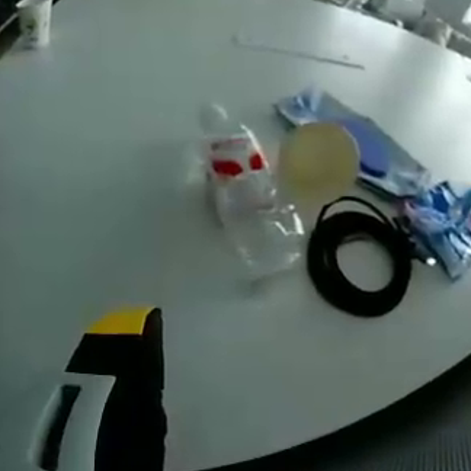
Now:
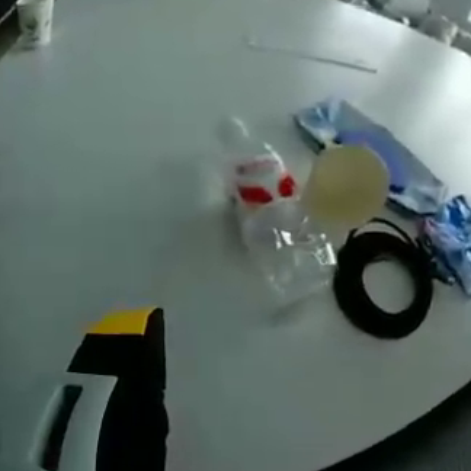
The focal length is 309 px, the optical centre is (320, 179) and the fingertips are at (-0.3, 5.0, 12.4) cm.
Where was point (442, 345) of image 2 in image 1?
[423, 326]
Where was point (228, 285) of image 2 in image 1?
[203, 258]
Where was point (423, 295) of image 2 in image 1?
[401, 275]
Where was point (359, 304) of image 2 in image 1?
[334, 281]
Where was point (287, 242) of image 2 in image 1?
[260, 217]
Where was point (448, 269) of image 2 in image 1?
[428, 250]
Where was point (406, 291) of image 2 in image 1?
[384, 270]
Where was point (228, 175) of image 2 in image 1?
[205, 153]
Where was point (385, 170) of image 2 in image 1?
[356, 147]
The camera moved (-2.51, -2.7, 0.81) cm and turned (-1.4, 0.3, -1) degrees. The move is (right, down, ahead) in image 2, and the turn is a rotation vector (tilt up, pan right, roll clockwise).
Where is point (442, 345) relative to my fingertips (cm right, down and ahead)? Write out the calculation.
Match in image 1: (423, 326)
Lens distortion: too large to triangulate
Depth ≈ 25.2 cm
Right of the camera ≈ 11.9 cm
Down from the camera ≈ 16.1 cm
Offset = (right, down, depth) - fingertips = (11.9, 16.1, 25.2) - (-0.3, 5.0, 12.4) = (12.2, 11.1, 12.8) cm
Between the fingers? no
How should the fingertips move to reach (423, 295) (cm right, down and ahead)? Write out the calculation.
Match in image 1: (401, 275)
Lens distortion: too large to triangulate
Depth ≈ 27.6 cm
Right of the camera ≈ 10.1 cm
Down from the camera ≈ 11.4 cm
Offset = (right, down, depth) - fingertips = (10.1, 11.4, 27.6) - (-0.3, 5.0, 12.4) = (10.4, 6.4, 15.2) cm
Between the fingers? no
